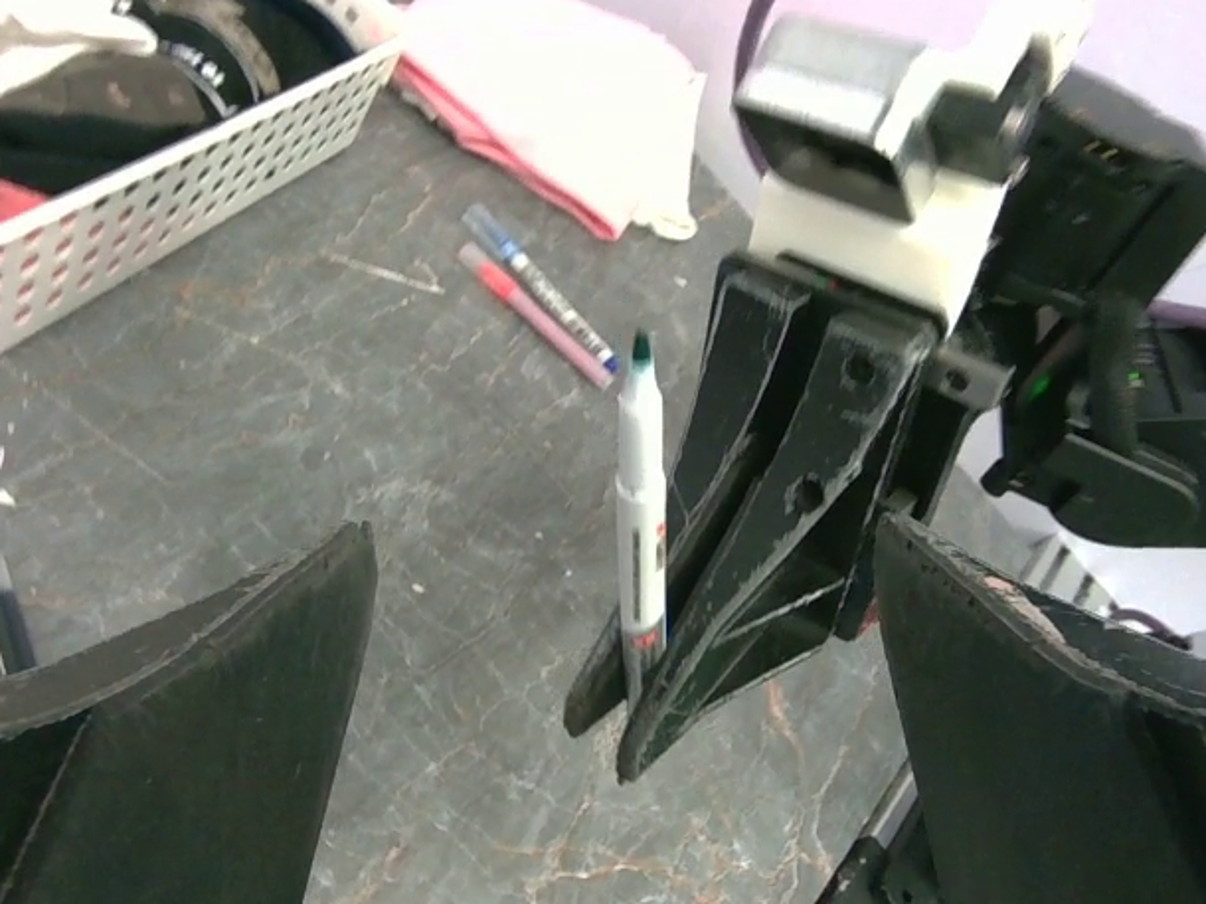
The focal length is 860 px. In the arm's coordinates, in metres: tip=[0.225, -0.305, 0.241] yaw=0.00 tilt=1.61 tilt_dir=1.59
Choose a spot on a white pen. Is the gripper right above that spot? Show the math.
White pen: pixel (641, 477)
Spot straight below the gripper: (294, 865)
Error right in the image ≈ 0.006 m
Error up in the image ≈ 0.017 m
Image right, in the arm's axes = (cos(yaw), sin(yaw)) = (cos(0.00), sin(0.00)) = (1.000, 0.000)
Image up, in the arm's axes = (-sin(yaw), cos(yaw)) = (0.000, 1.000)
Move = error right · image right + error up · image up = 0.006 · (1.000, 0.000) + 0.017 · (0.000, 1.000) = (0.006, 0.017) m
New position = tip + move = (0.225, -0.305) + (0.006, 0.017) = (0.231, -0.288) m
Distance to move = √(0.006² + 0.017²) = 0.018 m
Lined up (within 0.02 m)? 0.018 < 0.02, so yes
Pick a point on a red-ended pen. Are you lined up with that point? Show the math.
Red-ended pen: pixel (471, 256)
Spot straight below the gripper: (294, 865)
Error right in the image ≈ 0.013 m
Error up in the image ≈ 0.331 m
Image right, in the arm's axes = (cos(yaw), sin(yaw)) = (cos(0.00), sin(0.00)) = (1.000, 0.000)
Image up, in the arm's axes = (-sin(yaw), cos(yaw)) = (0.000, 1.000)
Move = error right · image right + error up · image up = 0.013 · (1.000, 0.000) + 0.331 · (0.000, 1.000) = (0.013, 0.331) m
New position = tip + move = (0.225, -0.305) + (0.013, 0.331) = (0.238, 0.026) m
Distance to move = √(0.013² + 0.331²) = 0.331 m
Lined up (within 0.02 m)? 0.331 ≥ 0.02, so no
